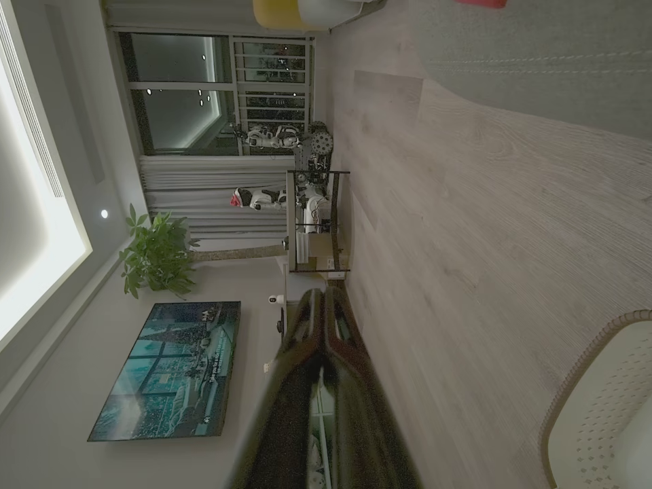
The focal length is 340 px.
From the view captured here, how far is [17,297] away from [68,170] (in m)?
1.33

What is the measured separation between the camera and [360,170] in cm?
216.1

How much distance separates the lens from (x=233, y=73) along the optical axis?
3.62 meters

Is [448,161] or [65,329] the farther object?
[65,329]

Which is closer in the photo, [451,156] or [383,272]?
[451,156]

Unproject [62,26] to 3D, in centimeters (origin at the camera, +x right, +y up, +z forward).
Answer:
(-252.5, 209.2, 310.5)

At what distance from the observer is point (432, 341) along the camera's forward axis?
3.866 ft

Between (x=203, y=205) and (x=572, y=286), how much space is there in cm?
380.0

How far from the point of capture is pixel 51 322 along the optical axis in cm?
284.3

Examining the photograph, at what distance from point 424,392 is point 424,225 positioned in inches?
24.70

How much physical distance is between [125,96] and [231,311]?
2655 millimetres

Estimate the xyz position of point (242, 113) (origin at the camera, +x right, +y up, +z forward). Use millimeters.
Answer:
(-951, 1487, 3812)

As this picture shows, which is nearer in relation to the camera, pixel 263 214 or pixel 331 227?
pixel 331 227

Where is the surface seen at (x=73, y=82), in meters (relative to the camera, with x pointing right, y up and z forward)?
(-2.546, 1.632, 3.296)

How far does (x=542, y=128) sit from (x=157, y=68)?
159.62 inches

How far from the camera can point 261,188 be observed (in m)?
3.75

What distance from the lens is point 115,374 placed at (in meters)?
2.42

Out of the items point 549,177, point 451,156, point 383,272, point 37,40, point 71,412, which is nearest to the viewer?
point 549,177

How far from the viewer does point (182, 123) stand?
3885 millimetres

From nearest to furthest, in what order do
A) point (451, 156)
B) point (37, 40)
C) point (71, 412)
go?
point (451, 156)
point (71, 412)
point (37, 40)

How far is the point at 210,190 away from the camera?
3845mm

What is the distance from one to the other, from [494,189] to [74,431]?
2707mm

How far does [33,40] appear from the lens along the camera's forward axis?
2.79m
